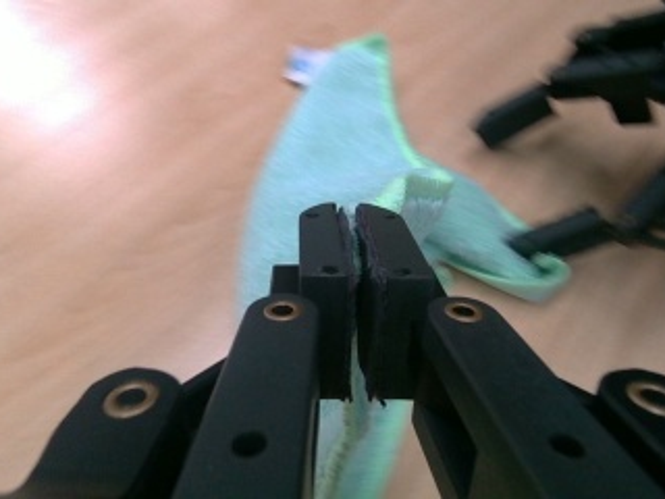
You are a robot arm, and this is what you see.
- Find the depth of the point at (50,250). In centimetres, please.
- about 22.0 cm
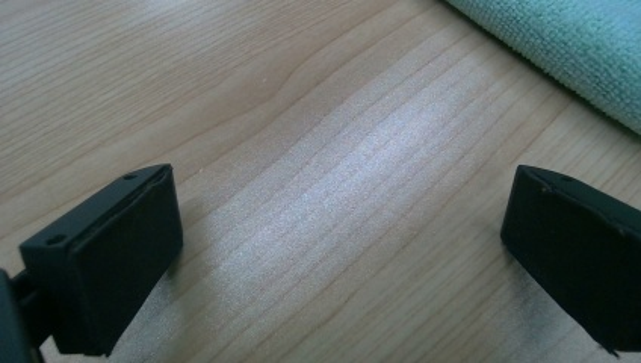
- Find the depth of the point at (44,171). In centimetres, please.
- about 10.4 cm
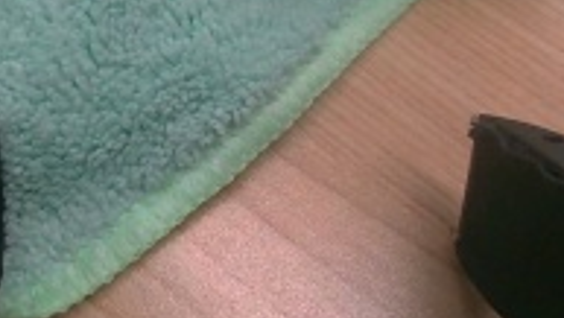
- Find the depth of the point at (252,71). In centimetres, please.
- about 9.8 cm
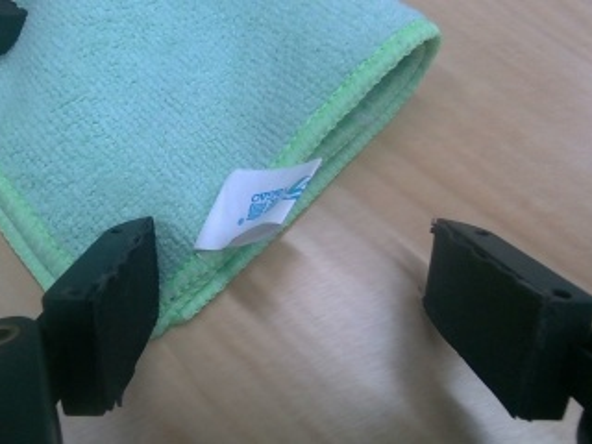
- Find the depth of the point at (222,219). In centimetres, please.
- about 9.3 cm
